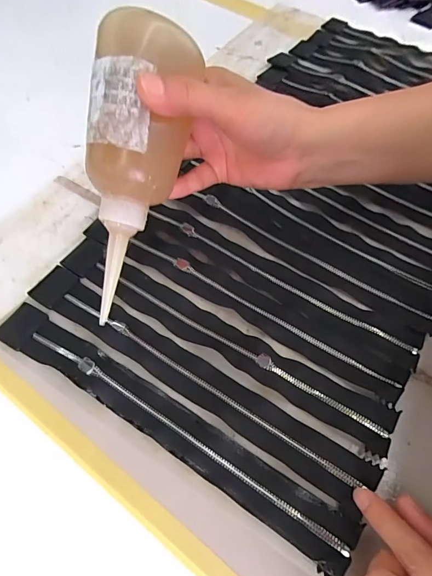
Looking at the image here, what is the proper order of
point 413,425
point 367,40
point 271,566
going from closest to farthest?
point 271,566
point 413,425
point 367,40

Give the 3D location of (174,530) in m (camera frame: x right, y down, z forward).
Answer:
(-0.026, 0.150, 0.206)

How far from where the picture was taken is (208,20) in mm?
621

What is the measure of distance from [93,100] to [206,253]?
14.1cm

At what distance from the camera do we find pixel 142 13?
8.66 inches

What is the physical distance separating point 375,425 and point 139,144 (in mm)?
235

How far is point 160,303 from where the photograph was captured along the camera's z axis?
0.300 meters

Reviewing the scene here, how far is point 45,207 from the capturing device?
0.358 m

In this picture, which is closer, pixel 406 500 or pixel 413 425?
pixel 406 500

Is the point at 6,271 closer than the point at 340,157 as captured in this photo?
No

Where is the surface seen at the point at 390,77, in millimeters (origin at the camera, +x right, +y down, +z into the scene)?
(215, -255, 487)

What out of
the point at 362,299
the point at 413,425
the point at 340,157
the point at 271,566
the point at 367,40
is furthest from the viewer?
the point at 367,40

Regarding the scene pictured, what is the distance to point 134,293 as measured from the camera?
0.304 meters

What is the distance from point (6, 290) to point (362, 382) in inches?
11.54

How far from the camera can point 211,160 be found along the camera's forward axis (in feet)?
0.980

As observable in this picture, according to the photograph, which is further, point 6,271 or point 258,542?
point 6,271

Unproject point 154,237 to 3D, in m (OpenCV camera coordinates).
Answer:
(-0.056, -0.042, 0.333)

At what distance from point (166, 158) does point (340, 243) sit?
18.1 cm

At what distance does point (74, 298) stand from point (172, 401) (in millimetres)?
120

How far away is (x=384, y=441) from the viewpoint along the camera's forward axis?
0.759 feet

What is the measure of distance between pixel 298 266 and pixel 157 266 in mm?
123

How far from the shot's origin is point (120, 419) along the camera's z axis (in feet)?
0.805

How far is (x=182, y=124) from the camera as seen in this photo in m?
0.234
